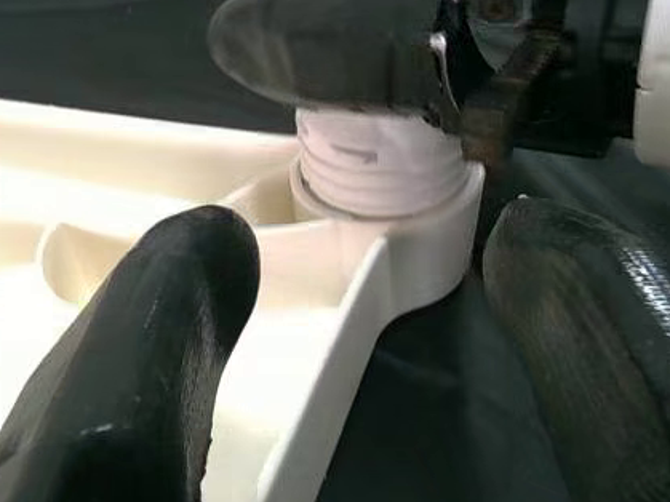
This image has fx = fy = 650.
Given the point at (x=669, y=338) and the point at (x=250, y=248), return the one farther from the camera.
point at (x=250, y=248)
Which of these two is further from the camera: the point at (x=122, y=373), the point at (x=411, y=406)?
point at (x=411, y=406)
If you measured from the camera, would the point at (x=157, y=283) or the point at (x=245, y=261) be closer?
point at (x=157, y=283)
